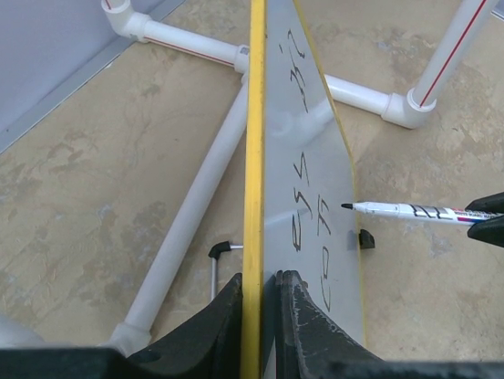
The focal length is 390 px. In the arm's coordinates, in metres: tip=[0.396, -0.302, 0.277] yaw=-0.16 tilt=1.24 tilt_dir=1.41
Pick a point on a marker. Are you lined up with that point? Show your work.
Marker: at (445, 215)
Spot straight below the gripper: (267, 277)
Gap right in the image ≈ 0.108 m
Gap up in the image ≈ 0.059 m
Image right, in the arm's axes = (cos(yaw), sin(yaw)) = (cos(-0.16), sin(-0.16)) = (0.987, -0.159)
Image up, in the arm's axes = (-sin(yaw), cos(yaw)) = (0.159, 0.987)
Move = gap right × image right + gap up × image up = 0.108 × (0.987, -0.159) + 0.059 × (0.159, 0.987) = (0.116, 0.041) m
New position = tip + move = (0.396, -0.302) + (0.116, 0.041) = (0.512, -0.261) m
Distance to move = √(0.116² + 0.041²) = 0.123 m
Lined up (within 0.02 m)? 0.123 ≥ 0.02, so no
